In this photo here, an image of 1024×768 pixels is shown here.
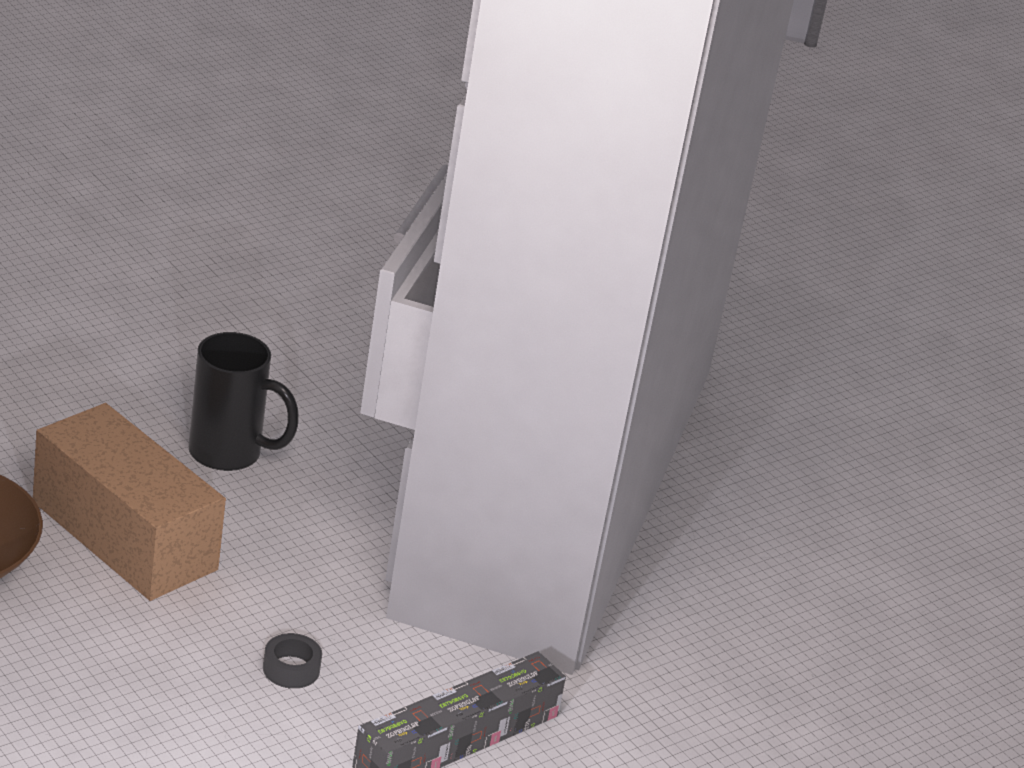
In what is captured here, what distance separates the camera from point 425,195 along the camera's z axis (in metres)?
2.315

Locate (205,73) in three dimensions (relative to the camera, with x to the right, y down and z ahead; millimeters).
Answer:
(-346, -350, 2973)

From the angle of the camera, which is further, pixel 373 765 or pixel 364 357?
pixel 364 357

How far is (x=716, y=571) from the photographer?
7.714 ft

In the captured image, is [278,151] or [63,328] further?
[278,151]

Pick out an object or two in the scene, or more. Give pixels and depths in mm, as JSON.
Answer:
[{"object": "mug", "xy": [234, 402], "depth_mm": 2326}, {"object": "box", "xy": [463, 717], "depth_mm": 2074}]

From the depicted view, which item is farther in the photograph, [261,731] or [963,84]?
[963,84]

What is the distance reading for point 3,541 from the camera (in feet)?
7.309

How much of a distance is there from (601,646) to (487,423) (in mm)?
258

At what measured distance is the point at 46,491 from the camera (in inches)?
89.24

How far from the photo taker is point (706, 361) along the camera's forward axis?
8.376 ft

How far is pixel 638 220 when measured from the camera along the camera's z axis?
1963 millimetres

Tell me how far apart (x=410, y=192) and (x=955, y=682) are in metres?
0.870

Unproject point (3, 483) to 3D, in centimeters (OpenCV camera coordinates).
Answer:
(-43.5, 8.5, 225.2)

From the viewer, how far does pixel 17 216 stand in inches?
105.03

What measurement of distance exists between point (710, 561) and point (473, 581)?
27.6cm

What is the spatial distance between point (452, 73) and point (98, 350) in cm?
72.9

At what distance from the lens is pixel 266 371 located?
2.331 meters
